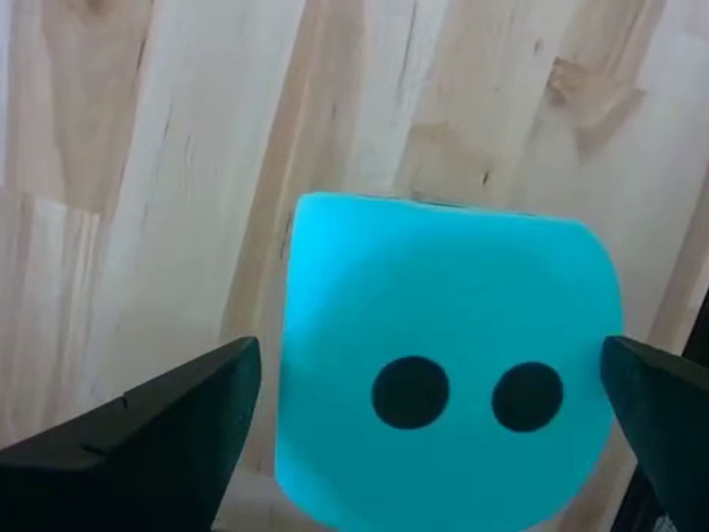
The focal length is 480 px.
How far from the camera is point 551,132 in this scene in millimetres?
170

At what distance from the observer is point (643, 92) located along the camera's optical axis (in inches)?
6.67

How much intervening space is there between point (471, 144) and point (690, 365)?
10.8 centimetres

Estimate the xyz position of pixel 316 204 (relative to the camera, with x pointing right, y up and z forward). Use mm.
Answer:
(-7, 12, 97)

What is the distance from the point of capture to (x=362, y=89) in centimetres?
16.4

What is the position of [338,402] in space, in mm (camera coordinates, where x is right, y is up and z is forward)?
(-3, -28, 98)

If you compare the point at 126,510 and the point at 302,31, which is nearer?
the point at 126,510

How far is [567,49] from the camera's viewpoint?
0.165 metres

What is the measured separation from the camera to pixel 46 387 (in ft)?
0.575

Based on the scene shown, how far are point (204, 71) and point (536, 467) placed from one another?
5.98 inches

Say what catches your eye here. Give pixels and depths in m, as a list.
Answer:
- green die (446, 340): 0.097 m

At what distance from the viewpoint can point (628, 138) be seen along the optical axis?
6.78 inches

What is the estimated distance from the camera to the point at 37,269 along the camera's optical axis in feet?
0.552

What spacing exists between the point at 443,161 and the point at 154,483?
136 millimetres

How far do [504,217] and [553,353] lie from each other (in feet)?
0.103

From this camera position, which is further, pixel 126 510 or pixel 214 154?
pixel 214 154

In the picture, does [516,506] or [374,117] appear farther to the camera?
[374,117]

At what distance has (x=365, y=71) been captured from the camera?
16.3cm
